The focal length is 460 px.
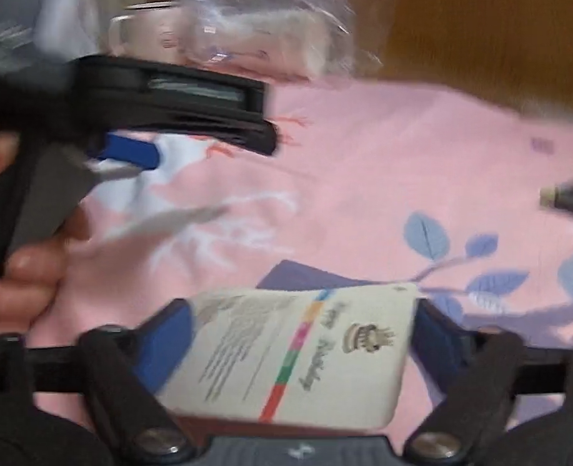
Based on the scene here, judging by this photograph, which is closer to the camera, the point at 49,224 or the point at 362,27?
the point at 49,224

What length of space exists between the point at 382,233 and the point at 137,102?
0.148 metres

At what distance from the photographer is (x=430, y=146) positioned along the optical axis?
352 millimetres

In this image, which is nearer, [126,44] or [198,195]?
[198,195]

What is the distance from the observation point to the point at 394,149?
345 millimetres

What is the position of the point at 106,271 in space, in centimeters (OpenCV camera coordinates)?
(-9.2, 2.0, 22.6)

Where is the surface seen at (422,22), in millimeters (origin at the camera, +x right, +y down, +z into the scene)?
(156, -239, 481)

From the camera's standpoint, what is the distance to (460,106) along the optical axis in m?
0.427

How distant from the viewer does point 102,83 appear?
15.9cm

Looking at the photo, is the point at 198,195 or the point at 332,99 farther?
the point at 332,99

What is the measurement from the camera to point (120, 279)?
22.0 cm

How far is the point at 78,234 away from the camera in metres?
0.200

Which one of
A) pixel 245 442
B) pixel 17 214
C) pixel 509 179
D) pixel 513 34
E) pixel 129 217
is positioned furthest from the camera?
pixel 513 34

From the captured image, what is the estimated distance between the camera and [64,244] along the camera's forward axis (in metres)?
0.195

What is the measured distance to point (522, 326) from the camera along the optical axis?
0.616ft

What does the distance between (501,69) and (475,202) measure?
10.80 inches

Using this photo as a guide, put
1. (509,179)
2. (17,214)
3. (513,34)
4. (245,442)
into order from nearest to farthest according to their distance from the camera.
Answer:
1. (245,442)
2. (17,214)
3. (509,179)
4. (513,34)

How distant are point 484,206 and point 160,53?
0.439 meters

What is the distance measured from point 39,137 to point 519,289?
0.229m

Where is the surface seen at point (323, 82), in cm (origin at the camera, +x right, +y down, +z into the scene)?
(4.1, -16.5, 49.3)

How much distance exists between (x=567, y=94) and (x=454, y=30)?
0.148m

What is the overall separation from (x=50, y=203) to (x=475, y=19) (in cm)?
46.4

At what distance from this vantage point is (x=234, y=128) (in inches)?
7.60
